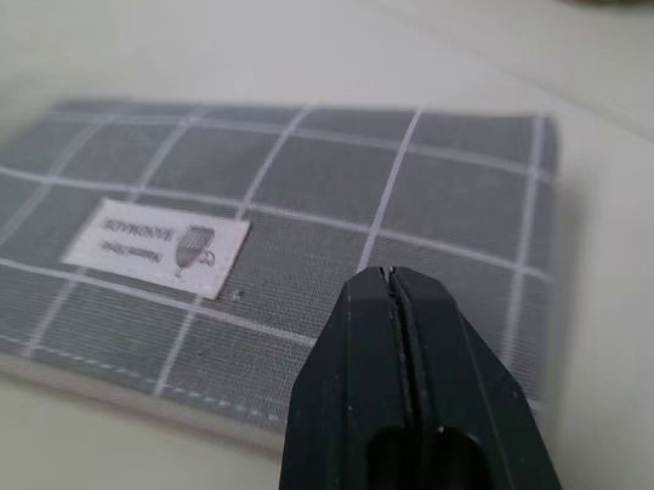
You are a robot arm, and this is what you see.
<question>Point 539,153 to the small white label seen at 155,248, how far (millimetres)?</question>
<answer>122</answer>
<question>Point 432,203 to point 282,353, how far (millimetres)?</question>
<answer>62</answer>
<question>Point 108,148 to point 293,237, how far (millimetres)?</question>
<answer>94</answer>
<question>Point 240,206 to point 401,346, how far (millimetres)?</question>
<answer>92</answer>
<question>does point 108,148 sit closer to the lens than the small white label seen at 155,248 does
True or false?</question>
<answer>False</answer>
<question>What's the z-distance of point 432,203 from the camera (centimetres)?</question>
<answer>14.0</answer>
